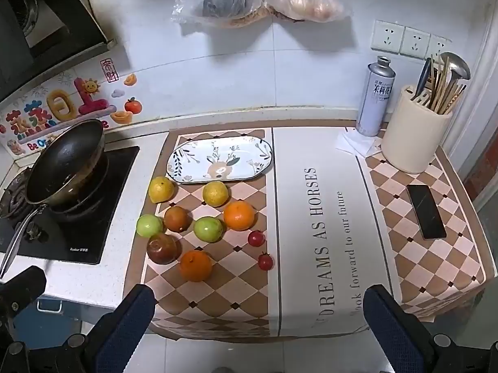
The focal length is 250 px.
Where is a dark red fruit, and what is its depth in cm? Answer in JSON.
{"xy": [256, 238], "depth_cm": 50.2}
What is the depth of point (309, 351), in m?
1.048
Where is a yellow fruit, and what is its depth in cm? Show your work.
Position in the image: (161, 188)
Opposite edges: (161, 176), (161, 202)
Span in pixels = 202 - 176 = 26 px
Physical span ≈ 6.0 cm
Distance from the camera = focal length · physical span / span in pixels = 250 · 6.0 / 26 = 57.7 cm
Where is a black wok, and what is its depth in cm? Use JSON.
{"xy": [62, 168], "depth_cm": 61.3}
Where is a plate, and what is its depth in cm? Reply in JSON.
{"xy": [236, 157], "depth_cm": 65.1}
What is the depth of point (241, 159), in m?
0.643
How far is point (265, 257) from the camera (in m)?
0.477
